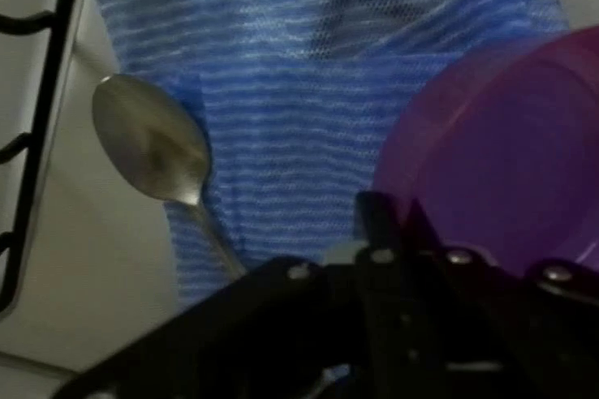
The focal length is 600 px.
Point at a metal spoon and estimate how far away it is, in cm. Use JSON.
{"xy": [149, 134], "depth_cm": 25.6}
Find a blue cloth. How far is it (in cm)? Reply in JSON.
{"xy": [293, 24], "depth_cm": 23.8}
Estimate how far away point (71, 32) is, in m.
0.254
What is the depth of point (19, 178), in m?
0.295
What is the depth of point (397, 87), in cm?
22.9
